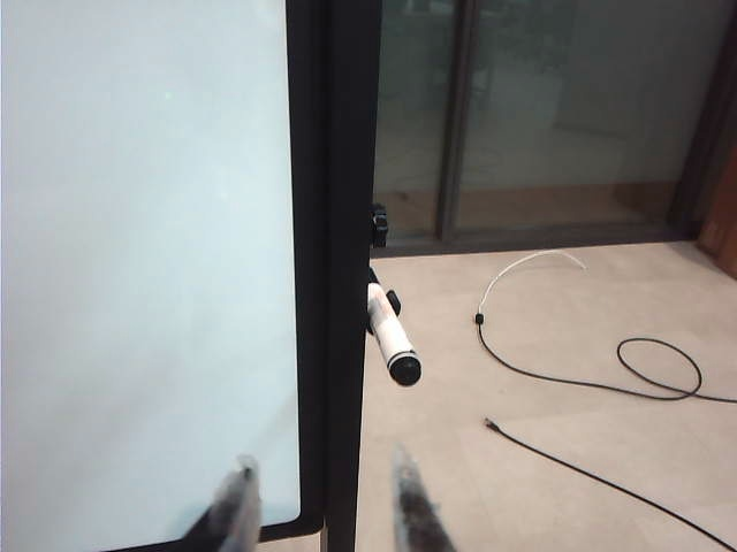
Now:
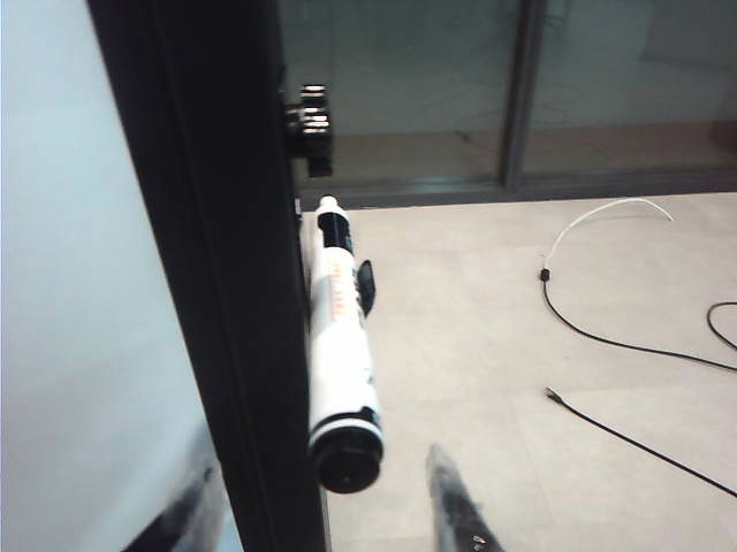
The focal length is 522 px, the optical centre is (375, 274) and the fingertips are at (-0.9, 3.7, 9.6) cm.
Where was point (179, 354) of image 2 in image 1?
[289, 351]
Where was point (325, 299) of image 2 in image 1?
[377, 308]
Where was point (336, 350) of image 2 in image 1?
[392, 329]
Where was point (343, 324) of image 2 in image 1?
[391, 319]
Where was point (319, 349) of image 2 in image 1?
[382, 329]
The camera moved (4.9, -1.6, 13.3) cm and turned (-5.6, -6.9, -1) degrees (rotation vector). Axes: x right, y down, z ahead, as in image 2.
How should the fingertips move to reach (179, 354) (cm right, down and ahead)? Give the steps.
Same point in image 1: (289, 351)
Lens distortion: small
With the camera's turn undone = (289, 351) rotated by (5.6, 6.9, 1) degrees = (352, 298)
Parallax in x = 352 - 179 = 173 px
Pixels from centre = 352 - 375 = -23 px
Depth = (focal length × move right - pixels from centre × move ahead) / parallax = (522 × 4.9 - (-23) × 13.3) / 173 = (2557.8 - (-305.9)) / 173 = 2863.7 / 173 = 16.6 cm
Right of the camera = (x - centre x) × depth / focal length = (179 - 375) × 16.6 / 522 = -6.2 cm
Down from the camera = (y - centre y) × depth / focal length = (354 - 274) × 16.6 / 522 = 2.5 cm
Offset = (right, down, depth) - fingertips = (-6.2, 2.5, 16.6) - (-0.9, 3.7, 9.6) = (-5.3, -1.2, 7.0) cm
Between the fingers? no
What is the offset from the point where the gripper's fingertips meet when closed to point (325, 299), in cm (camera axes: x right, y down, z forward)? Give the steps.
Same point in image 1: (377, 308)
Lens distortion: small
With the camera's turn undone = (377, 308) rotated by (5.6, 6.9, 1) degrees = (440, 258)
Parallax in x = 440 - 325 = 115 px
Pixels from centre = 440 - 375 = 65 px
Depth = (focal length × move right - pixels from centre × move ahead) / parallax = (522 × 4.9 - 65 × 13.3) / 115 = (2557.8 - 864.5) / 115 = 1693.3 / 115 = 14.7 cm
Right of the camera = (x - centre x) × depth / focal length = (325 - 375) × 14.7 / 522 = -1.4 cm
Down from the camera = (y - centre y) × depth / focal length = (299 - 274) × 14.7 / 522 = 0.7 cm
Offset = (right, down, depth) - fingertips = (-1.4, 0.7, 14.7) - (-0.9, 3.7, 9.6) = (-0.5, -3.0, 5.1) cm
Between the fingers? no
